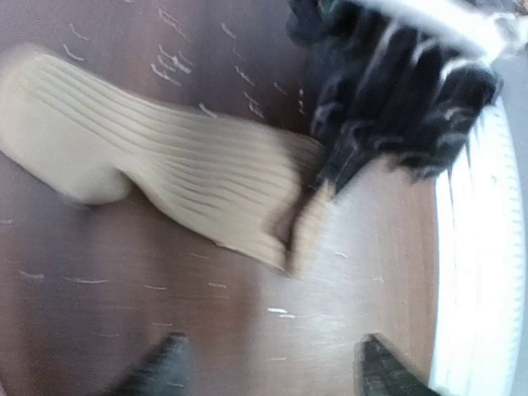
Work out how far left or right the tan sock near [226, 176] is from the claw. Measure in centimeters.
2.8 cm to the left

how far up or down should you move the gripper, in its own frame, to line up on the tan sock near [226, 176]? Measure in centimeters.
3.7 cm up

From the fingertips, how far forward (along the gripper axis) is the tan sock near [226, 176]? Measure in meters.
about 0.088 m

